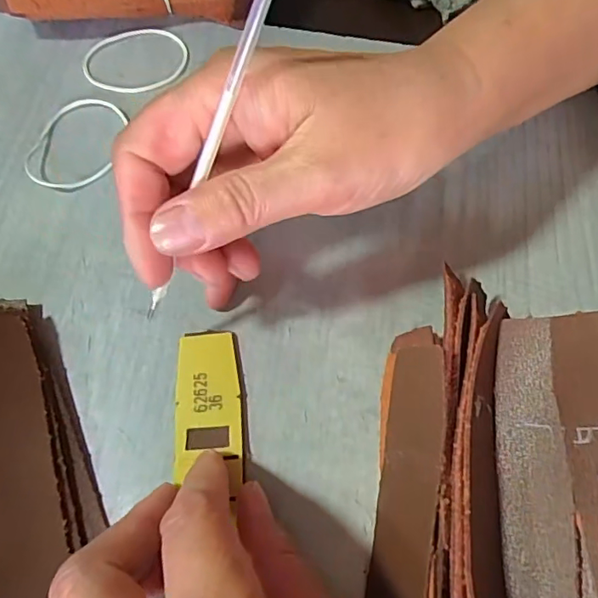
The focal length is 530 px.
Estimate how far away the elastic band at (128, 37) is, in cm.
28.5
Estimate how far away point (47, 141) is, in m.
0.259
